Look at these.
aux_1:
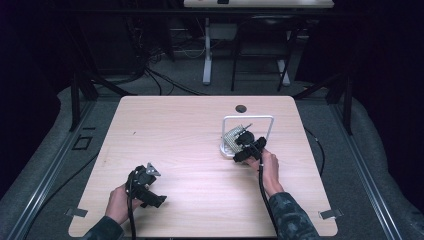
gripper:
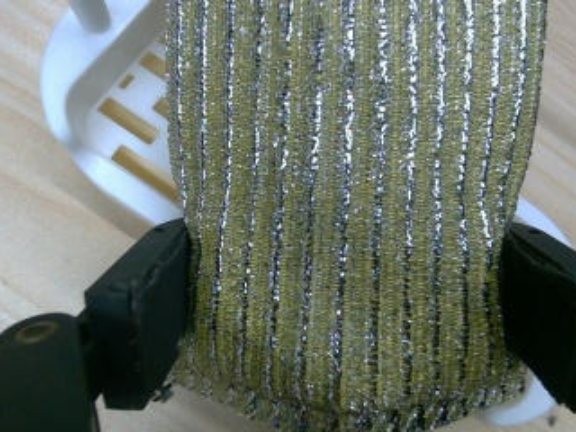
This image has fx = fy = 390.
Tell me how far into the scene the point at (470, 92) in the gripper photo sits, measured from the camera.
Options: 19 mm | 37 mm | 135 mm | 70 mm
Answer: 70 mm
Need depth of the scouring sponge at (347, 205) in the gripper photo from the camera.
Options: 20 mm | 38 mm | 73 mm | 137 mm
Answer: 73 mm
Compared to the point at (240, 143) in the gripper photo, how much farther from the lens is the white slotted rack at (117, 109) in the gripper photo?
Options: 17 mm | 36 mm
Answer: 36 mm
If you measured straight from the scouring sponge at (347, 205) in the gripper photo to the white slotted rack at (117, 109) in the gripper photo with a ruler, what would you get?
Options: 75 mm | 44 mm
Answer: 75 mm
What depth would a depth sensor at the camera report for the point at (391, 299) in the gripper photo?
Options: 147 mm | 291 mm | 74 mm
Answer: 74 mm
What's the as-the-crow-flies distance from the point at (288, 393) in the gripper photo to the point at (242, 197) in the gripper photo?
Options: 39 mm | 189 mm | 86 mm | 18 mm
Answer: 39 mm
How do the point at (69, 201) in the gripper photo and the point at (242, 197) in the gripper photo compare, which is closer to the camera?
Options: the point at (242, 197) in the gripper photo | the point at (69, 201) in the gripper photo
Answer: the point at (242, 197) in the gripper photo
